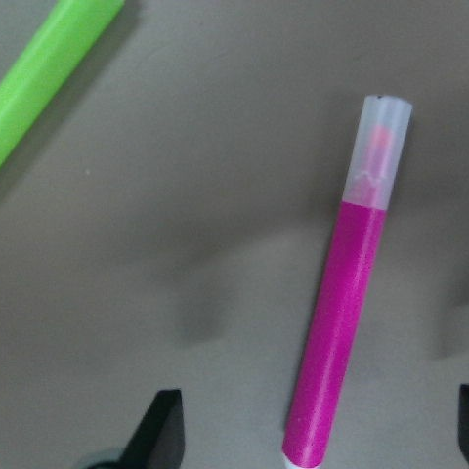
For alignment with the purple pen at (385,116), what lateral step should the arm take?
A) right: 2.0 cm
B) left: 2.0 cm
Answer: A) right: 2.0 cm
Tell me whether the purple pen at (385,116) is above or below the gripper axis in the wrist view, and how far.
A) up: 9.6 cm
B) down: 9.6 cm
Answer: A) up: 9.6 cm
